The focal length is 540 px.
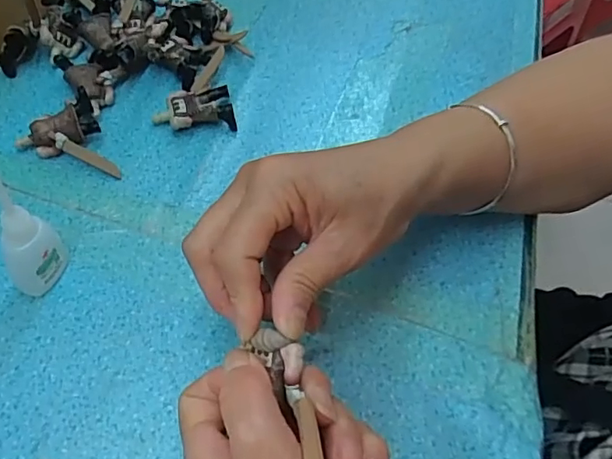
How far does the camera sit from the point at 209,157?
37.2 centimetres

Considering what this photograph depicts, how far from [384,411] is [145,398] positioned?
123 mm

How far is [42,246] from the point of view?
27.8 cm

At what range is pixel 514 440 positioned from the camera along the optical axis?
0.994 feet

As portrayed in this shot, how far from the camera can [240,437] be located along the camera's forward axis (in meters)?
0.215

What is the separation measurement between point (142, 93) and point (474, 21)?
0.981 feet

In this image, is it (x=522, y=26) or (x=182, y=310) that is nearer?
(x=182, y=310)

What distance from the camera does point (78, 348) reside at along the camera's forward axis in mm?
291

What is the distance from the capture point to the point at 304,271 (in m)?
0.250

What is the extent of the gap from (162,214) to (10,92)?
0.172 metres

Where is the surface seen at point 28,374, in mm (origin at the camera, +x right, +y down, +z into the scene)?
(-150, 78, 279)

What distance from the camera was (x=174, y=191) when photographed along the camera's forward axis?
1.158 ft

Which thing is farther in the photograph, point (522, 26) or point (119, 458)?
point (522, 26)

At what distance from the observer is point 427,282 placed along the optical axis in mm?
344

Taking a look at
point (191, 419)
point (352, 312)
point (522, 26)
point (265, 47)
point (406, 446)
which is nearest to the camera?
point (191, 419)

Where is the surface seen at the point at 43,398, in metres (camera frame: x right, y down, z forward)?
(-0.138, 0.089, 0.275)

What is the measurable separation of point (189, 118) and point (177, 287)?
4.84 inches

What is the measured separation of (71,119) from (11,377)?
0.173 metres

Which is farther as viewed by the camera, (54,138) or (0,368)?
(54,138)

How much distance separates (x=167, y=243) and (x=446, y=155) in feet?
0.552

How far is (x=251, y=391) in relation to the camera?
225 mm

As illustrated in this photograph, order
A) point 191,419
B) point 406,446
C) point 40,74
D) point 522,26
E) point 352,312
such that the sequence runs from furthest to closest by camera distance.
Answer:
point 522,26 > point 40,74 > point 352,312 > point 406,446 > point 191,419

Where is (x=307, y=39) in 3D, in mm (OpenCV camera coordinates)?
(-1, -163, 452)
